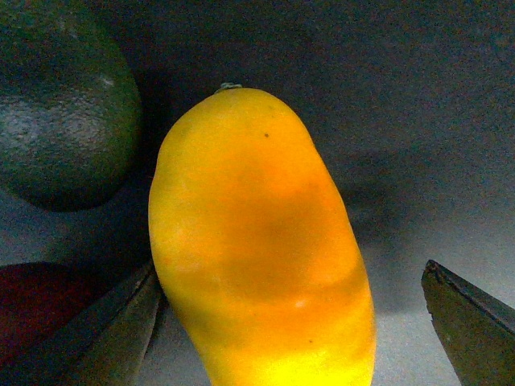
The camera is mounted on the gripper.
* **remaining stroke from the fingertips to the dark green fruit at <60, 104>:** 1.3 cm
* **pre-approach gripper alignment for the dark green fruit at <60, 104>:** 6.3 cm to the left; 4.8 cm up
* **finger alignment to the mango at <258, 241>:** 0.8 cm to the left; 2.2 cm up
* **fingertips → the red apple at <32, 306>:** 7.1 cm
* **estimated depth of the mango at <258, 241>:** 7.7 cm
